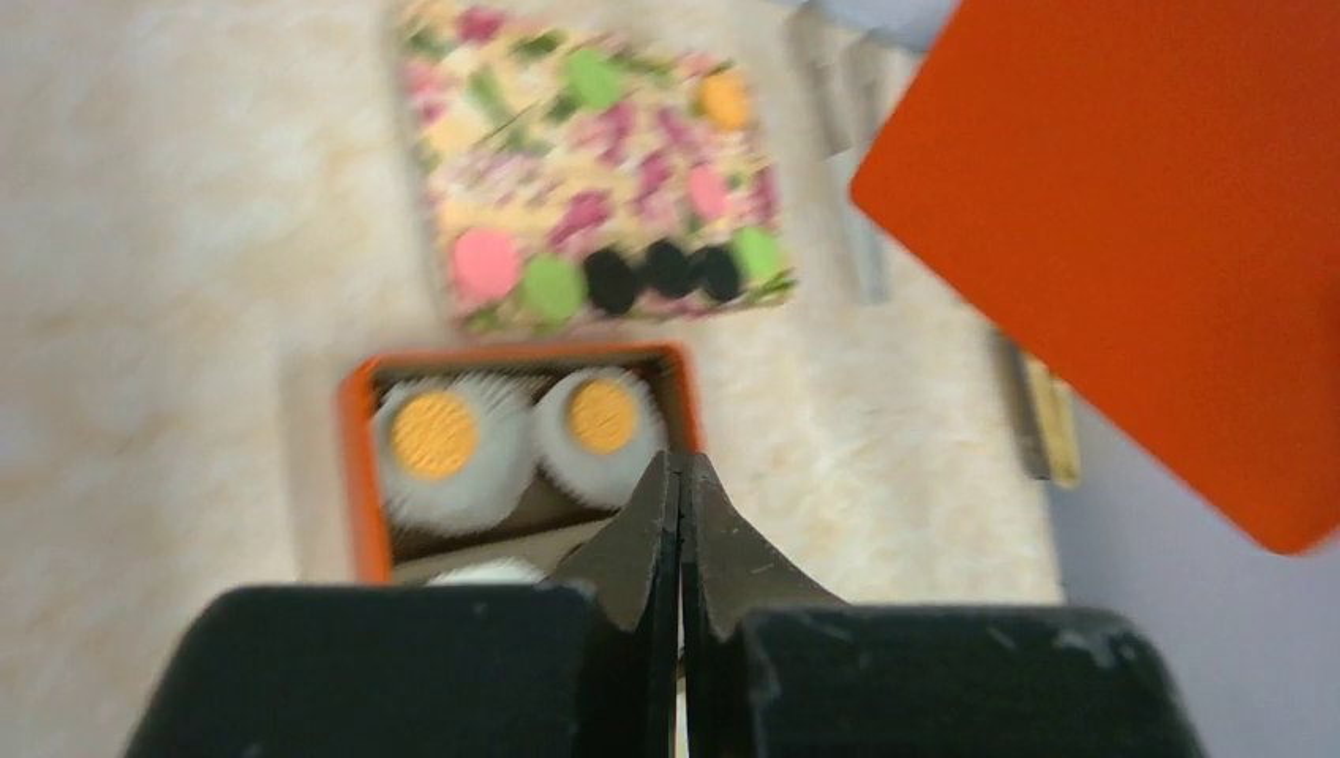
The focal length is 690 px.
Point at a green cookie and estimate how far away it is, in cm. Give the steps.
Pixel: (593, 71)
Endpoints: (569, 54), (616, 101)
Size in the image = √((616 − 569)² + (101 − 54)²) = 66 px
True size ≈ 4.5 cm
Distance from the camera = focal length × true size ÷ size in the image = 690 × 4.5 ÷ 66 = 47.0 cm
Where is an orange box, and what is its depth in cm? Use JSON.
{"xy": [378, 561], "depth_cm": 32.1}
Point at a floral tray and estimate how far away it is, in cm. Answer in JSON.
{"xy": [602, 188], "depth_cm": 48.6}
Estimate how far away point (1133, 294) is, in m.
0.339
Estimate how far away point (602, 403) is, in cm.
44.5
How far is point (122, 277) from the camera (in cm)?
31.9
